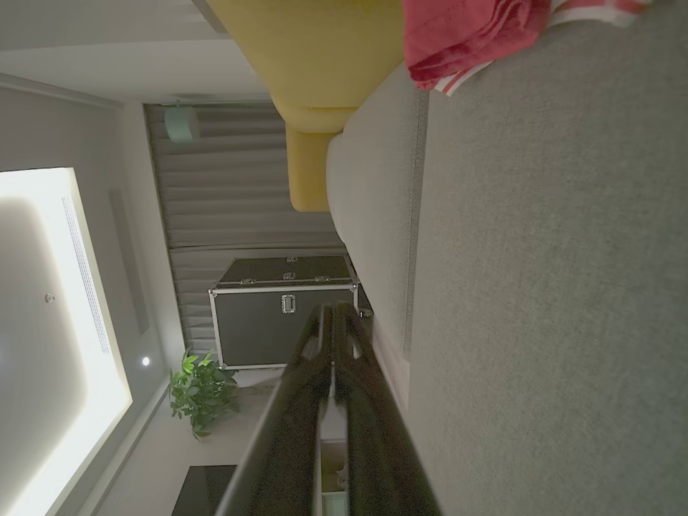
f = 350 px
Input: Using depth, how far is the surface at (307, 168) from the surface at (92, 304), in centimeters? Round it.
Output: 215cm.
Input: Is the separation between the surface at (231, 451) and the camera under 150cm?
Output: No.
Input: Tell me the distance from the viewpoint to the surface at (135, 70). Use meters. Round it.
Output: 2.02m.
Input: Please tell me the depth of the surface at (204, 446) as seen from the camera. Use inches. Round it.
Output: 117in.
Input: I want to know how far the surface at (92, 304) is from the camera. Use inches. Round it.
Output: 113in.
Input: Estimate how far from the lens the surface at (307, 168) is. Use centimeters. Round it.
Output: 271cm.
